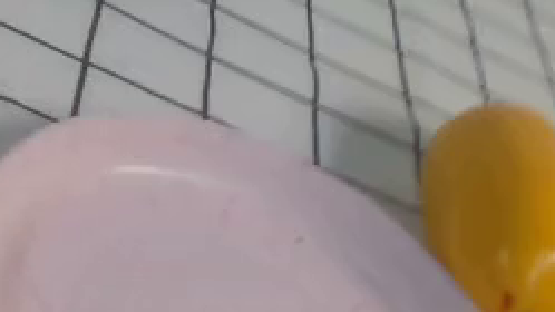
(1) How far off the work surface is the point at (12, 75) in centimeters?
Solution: 0.0 cm
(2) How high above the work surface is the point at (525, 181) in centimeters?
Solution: 4.5 cm
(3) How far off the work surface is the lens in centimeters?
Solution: 27.8 cm
